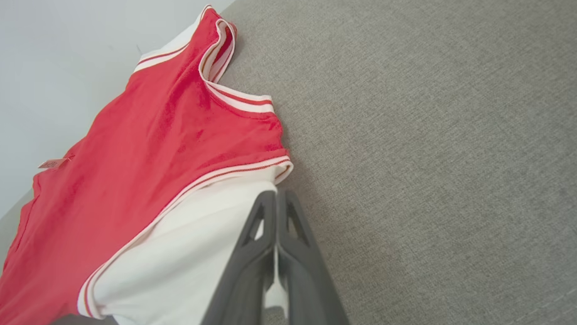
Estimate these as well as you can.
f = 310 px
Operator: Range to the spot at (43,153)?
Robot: 69.3 cm
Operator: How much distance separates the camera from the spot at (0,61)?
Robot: 56.6 cm
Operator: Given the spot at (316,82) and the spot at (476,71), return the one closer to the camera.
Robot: The spot at (476,71)
